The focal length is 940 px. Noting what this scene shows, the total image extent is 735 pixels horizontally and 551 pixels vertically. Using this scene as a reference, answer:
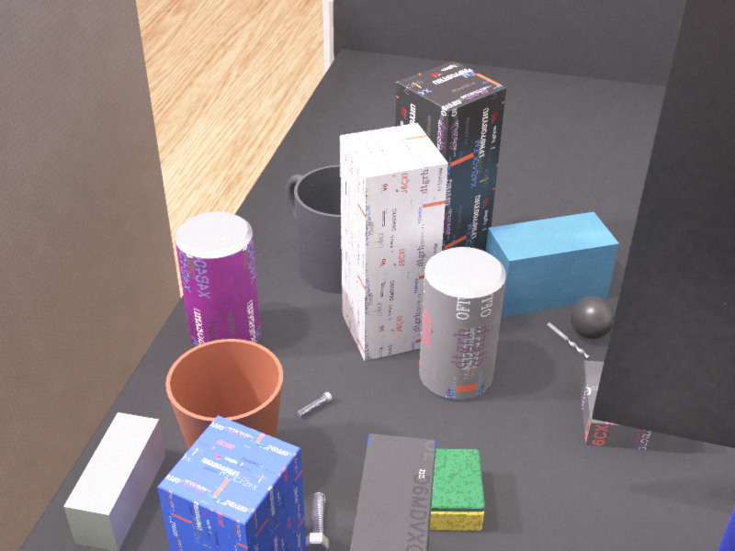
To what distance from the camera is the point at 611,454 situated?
0.767 metres

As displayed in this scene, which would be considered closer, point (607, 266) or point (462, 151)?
point (462, 151)

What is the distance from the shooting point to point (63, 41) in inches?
49.21

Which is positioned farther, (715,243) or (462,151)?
(462,151)

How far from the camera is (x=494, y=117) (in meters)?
0.839

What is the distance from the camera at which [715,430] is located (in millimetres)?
655

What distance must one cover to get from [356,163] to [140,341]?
3.277 ft

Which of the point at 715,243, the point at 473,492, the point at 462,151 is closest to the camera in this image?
the point at 715,243

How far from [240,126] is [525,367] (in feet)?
5.901

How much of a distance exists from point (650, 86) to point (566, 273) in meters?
0.511

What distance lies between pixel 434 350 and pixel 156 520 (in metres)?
0.260

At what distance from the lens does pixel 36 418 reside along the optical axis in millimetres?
1336

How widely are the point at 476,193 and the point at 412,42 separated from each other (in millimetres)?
525

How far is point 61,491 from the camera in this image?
0.733 m

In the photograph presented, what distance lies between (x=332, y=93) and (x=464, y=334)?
59.3 centimetres

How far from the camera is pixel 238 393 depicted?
0.753 meters

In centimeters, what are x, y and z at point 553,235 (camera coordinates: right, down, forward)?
(17.7, -3.8, 89.1)

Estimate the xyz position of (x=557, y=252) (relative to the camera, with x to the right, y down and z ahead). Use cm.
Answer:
(17.7, -2.2, 87.1)

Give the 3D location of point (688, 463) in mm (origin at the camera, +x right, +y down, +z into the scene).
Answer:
(261, 153, 760)

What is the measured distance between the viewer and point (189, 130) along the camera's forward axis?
248.8 centimetres

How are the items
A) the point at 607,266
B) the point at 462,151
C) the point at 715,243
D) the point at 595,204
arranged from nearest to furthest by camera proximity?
the point at 715,243 → the point at 462,151 → the point at 607,266 → the point at 595,204

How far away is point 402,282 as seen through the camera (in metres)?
0.808
